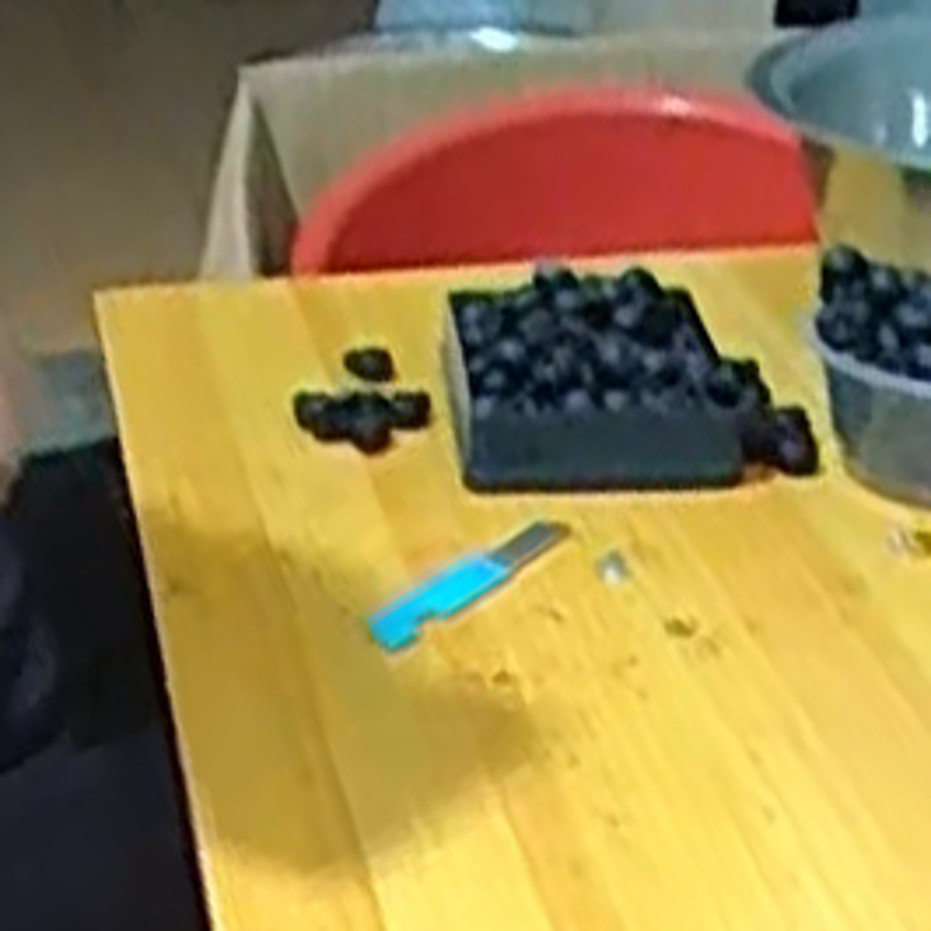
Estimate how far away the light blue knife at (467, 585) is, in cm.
86.0
